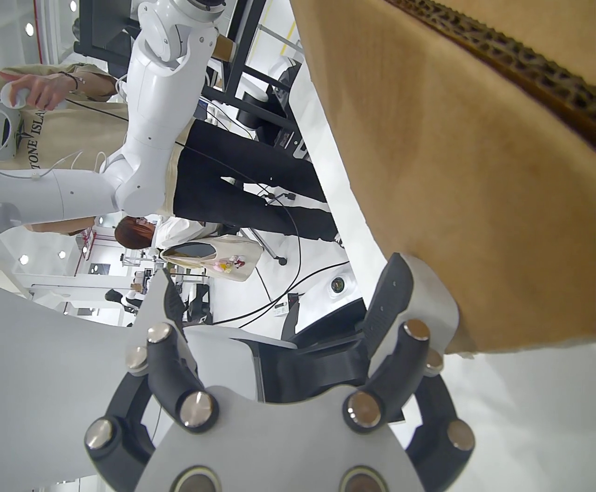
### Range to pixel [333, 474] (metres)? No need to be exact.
0.05 metres

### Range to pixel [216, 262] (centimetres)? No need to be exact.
125 centimetres

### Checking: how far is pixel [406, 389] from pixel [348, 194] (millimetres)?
267 millimetres

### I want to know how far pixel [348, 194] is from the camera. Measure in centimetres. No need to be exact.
30 centimetres

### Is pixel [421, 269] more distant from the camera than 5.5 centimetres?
Yes

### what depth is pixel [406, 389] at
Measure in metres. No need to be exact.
0.06 metres

